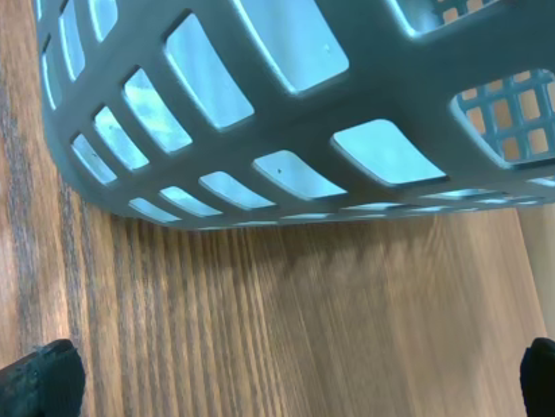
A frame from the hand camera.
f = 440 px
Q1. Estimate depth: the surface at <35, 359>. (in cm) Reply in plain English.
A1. Around 8.4 cm.

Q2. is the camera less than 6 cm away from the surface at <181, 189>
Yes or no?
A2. no

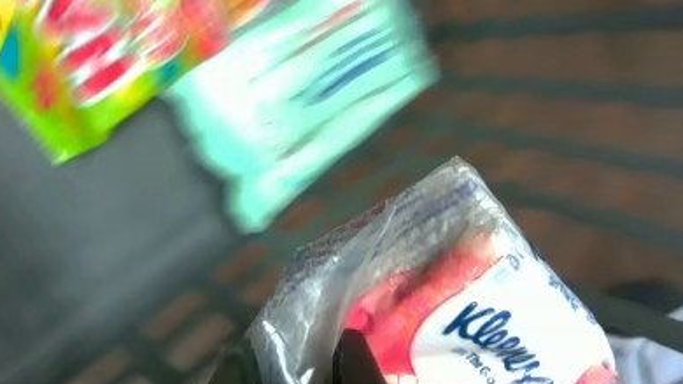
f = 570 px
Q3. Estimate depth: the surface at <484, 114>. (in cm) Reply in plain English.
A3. Around 28.5 cm.

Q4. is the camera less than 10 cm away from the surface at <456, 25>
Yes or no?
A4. no

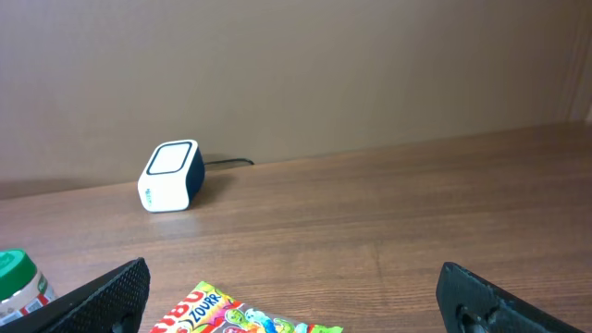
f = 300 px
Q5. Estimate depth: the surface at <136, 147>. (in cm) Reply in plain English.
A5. Around 63.8 cm.

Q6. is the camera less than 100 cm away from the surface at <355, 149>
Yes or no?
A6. yes

